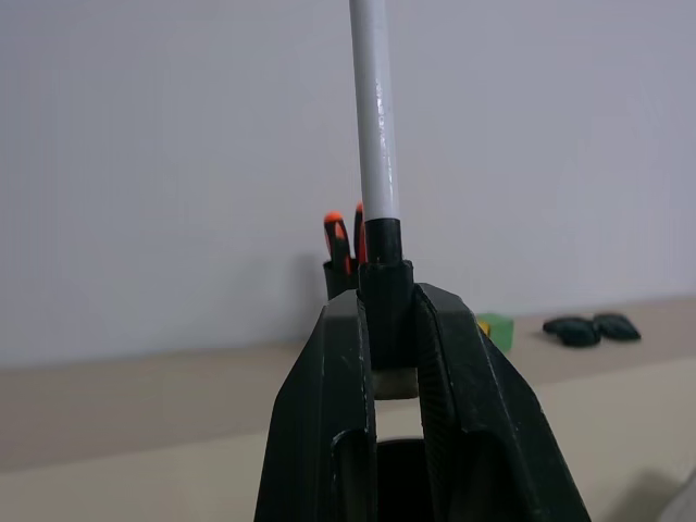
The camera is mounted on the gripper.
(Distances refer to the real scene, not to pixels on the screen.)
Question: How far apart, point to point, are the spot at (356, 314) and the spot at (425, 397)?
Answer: 1.9 centimeters

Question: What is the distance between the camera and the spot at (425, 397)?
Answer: 7.5 centimeters

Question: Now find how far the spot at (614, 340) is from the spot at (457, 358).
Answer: 65.4 centimeters

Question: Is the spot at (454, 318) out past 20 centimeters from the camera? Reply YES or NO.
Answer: NO

